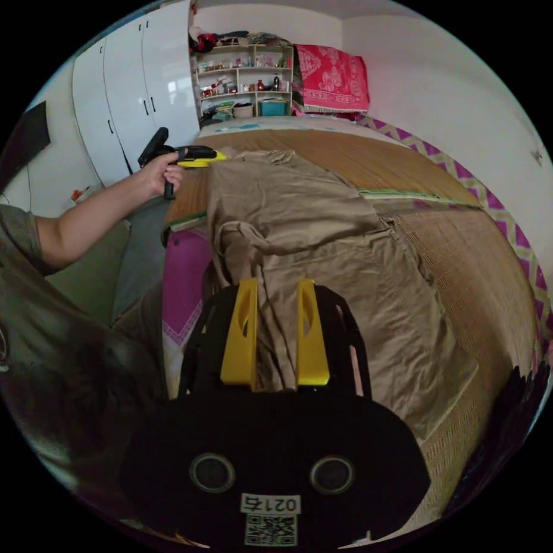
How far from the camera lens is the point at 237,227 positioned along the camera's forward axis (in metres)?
0.295

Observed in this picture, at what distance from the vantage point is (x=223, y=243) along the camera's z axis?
29.2 centimetres

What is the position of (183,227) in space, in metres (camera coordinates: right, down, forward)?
(-0.227, -0.120, 0.361)

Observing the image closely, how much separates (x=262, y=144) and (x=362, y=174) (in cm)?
49.4

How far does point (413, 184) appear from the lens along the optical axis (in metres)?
0.519

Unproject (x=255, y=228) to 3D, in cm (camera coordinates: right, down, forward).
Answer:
(-4.1, -9.0, 30.8)

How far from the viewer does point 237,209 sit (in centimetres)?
34.6

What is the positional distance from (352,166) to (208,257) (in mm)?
616

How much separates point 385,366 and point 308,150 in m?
0.803

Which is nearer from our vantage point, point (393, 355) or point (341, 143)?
point (393, 355)

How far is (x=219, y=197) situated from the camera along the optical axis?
1.209 feet

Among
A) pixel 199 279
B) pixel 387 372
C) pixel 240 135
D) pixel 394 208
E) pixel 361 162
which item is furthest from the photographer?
pixel 240 135

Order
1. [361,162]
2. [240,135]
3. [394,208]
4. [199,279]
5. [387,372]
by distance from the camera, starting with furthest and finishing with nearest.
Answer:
1. [240,135]
2. [361,162]
3. [394,208]
4. [199,279]
5. [387,372]

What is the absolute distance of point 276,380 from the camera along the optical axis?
0.191 m

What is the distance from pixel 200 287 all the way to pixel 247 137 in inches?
38.42

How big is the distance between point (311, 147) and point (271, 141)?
0.214 m

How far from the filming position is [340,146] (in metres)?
0.689

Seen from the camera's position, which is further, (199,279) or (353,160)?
(353,160)

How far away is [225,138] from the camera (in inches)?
31.24

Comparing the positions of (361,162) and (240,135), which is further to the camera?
(240,135)

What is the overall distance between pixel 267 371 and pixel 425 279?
366 millimetres

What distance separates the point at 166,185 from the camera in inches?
12.19

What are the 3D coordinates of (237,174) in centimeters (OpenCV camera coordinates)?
(-11.6, -30.0, 43.5)
